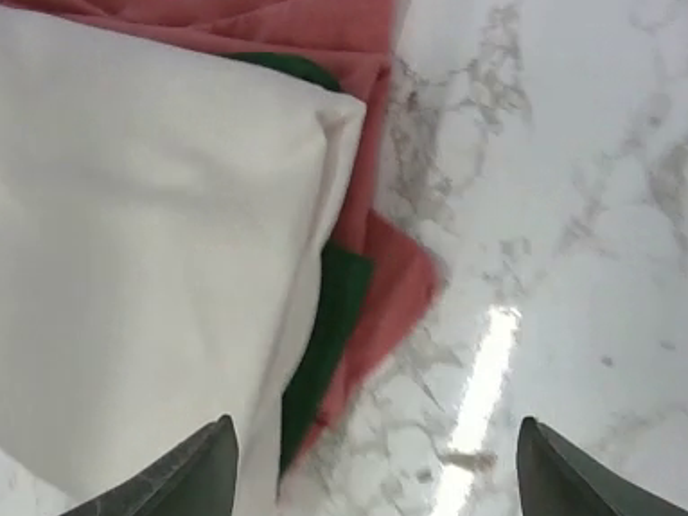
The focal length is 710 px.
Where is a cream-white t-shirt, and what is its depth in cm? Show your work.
Pixel: (65, 232)
Edges: (14, 458), (113, 33)
Size in the image = sqrt((113 - 14)**2 + (458 - 33)**2) = 436 px
Physical size ~ 19.6 cm
Distance from the camera = focal length * physical size / size in the image = 710 * 19.6 / 436 = 31.9 cm
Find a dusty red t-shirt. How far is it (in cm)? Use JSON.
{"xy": [352, 17], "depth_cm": 29.1}
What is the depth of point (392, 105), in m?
0.30
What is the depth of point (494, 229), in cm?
28.8
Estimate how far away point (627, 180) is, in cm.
26.6
